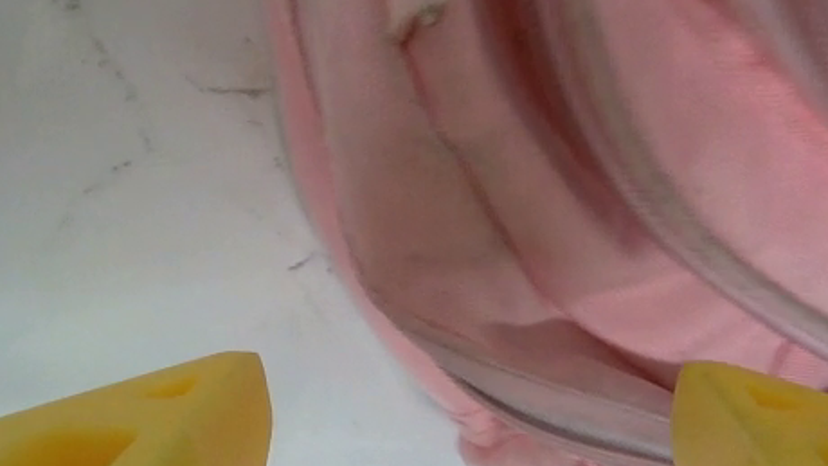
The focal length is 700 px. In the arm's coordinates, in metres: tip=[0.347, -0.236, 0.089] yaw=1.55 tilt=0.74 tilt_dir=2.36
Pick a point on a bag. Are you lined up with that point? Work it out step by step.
Bag: pixel (657, 36)
Where the gripper would land if it went straight down: (303, 309)
Offset right in the picture: about 0.036 m
Offset up in the picture: about 0.054 m
Picture right, in the arm's axes = (cos(yaw), sin(yaw)) = (cos(1.55), sin(1.55)) = (0.021, 1.000)
Picture up, in the arm's axes = (-sin(yaw), cos(yaw)) = (-1.000, 0.021)
Move = offset right * picture right + offset up * picture up = 0.036 * (0.021, 1.000) + 0.054 * (-1.000, 0.021) = (-0.053, 0.037) m
Target = tip + move = (0.347, -0.236) + (-0.053, 0.037) = (0.294, -0.199) m
Distance to move = sqrt((-0.053)^2 + 0.037^2) = 0.065 m
Lined up (within 0.02 m)? 0.065 >= 0.02, so no
